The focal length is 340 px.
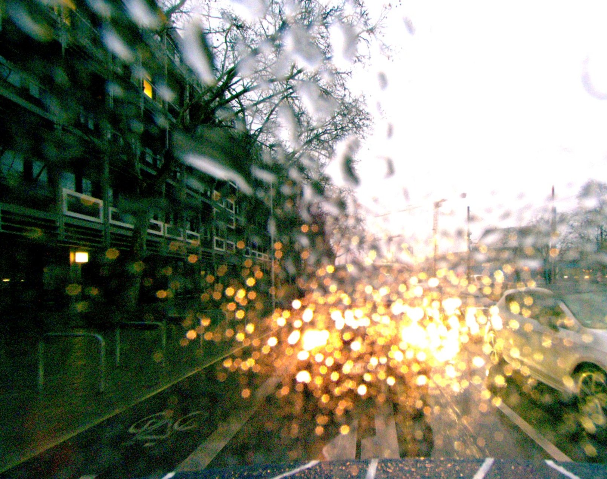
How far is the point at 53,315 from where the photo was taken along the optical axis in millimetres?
18535

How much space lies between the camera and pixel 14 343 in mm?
10661

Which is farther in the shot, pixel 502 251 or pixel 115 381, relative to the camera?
pixel 502 251

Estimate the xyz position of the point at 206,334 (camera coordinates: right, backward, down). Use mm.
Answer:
(-3093, -12007, 3246)

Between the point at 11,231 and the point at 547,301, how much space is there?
61.1ft

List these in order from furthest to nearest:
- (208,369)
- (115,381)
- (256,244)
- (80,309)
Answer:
1. (256,244)
2. (80,309)
3. (208,369)
4. (115,381)

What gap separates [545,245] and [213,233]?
2489 inches

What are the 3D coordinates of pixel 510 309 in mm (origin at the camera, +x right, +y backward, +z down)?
(3439, -4971, 1120)

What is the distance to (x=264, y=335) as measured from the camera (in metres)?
11.6

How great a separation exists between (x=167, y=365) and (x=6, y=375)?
2544 millimetres

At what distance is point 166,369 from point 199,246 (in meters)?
22.4

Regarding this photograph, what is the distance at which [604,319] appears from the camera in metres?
3.88

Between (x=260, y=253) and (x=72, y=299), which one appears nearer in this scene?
(x=72, y=299)

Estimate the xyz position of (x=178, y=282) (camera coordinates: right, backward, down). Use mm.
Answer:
(-8901, -27852, 3461)

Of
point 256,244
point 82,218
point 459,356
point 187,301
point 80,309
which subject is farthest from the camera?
point 256,244

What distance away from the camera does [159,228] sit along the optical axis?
78.2 feet

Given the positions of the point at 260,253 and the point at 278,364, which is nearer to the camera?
the point at 278,364

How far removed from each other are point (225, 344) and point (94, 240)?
11984 millimetres

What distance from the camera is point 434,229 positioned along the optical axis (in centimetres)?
4502

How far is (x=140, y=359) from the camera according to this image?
8340mm

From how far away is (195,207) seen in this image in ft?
93.4

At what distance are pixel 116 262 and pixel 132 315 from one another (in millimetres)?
15259

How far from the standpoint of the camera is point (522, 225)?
2145 centimetres
